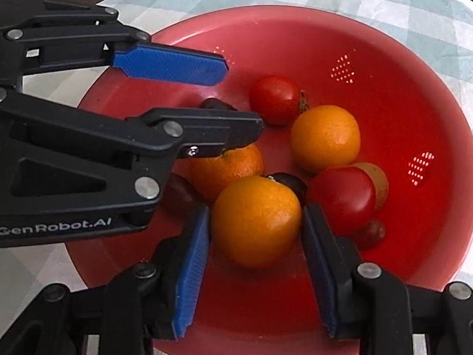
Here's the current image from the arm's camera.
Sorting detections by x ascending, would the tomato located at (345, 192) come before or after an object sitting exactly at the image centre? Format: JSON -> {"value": "after"}
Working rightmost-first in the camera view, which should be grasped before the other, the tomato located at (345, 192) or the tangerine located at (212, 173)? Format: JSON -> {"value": "the tomato"}
